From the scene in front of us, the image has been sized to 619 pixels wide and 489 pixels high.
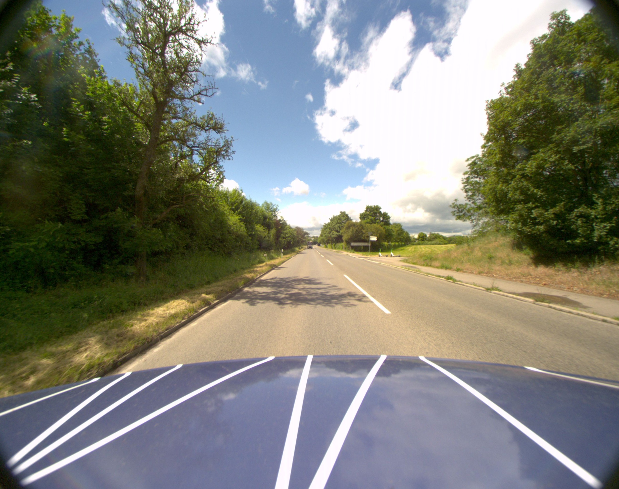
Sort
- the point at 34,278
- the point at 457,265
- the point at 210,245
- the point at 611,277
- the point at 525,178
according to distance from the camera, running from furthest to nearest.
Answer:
the point at 210,245 → the point at 457,265 → the point at 525,178 → the point at 611,277 → the point at 34,278

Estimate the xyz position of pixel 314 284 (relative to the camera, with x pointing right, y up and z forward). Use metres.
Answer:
(0.18, -1.59, 9.32)

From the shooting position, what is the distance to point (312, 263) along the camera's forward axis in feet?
64.6

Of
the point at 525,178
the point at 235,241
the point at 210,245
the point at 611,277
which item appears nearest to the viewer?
the point at 611,277

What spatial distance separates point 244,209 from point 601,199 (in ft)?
82.2

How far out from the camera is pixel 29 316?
14.9ft

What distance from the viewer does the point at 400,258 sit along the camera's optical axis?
964 inches

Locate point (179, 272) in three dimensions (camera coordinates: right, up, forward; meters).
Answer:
(-5.94, -1.14, 9.87)

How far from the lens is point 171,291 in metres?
7.50

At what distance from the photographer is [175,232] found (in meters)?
10.2

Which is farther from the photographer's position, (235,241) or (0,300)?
(235,241)

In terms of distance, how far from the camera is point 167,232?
9461 millimetres

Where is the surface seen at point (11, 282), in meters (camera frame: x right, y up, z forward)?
(-7.01, -0.83, 5.10)

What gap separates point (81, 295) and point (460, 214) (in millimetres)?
22728

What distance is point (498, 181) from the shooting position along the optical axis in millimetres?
10510

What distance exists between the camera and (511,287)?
832 cm

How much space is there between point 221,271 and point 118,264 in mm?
4923

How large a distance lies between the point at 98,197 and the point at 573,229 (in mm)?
16196

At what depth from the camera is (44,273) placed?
18.2 ft

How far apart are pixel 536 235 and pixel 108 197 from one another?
1515 centimetres

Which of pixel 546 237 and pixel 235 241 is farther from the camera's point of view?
pixel 235 241

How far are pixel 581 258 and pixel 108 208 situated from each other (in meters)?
16.8

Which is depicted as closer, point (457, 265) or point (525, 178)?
point (525, 178)
